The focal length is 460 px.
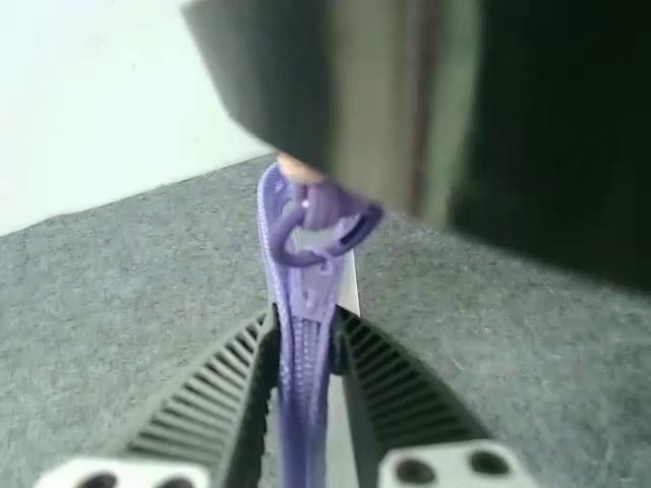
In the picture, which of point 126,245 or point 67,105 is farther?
point 126,245

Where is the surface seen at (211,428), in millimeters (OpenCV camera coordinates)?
(-21, 34, 84)

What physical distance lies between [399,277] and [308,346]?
27.6 cm

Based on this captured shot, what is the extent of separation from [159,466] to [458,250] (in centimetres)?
36.1

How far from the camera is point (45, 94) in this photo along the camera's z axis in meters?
0.374

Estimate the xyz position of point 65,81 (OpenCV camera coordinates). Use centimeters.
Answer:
(-20.9, -13.2, 37.4)

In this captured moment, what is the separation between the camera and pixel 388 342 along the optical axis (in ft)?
0.373

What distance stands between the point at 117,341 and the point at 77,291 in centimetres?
6.8

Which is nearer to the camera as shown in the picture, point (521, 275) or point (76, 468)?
point (76, 468)

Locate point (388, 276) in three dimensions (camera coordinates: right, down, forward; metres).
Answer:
(0.055, 0.027, 0.390)

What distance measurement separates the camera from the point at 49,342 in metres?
0.371

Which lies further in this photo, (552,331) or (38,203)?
(38,203)

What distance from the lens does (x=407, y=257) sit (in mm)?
401

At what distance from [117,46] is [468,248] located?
0.336 meters

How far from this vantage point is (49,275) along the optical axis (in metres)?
0.412

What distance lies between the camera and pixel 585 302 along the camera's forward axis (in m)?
0.364

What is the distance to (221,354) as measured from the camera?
0.349ft

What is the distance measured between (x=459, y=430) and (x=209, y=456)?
0.044 m

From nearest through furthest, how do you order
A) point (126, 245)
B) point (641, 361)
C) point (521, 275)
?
point (641, 361) < point (521, 275) < point (126, 245)

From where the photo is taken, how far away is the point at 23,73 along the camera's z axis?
358 mm

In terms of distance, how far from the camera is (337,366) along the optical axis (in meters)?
0.119

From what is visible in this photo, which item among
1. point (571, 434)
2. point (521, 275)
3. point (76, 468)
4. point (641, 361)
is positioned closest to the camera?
point (76, 468)
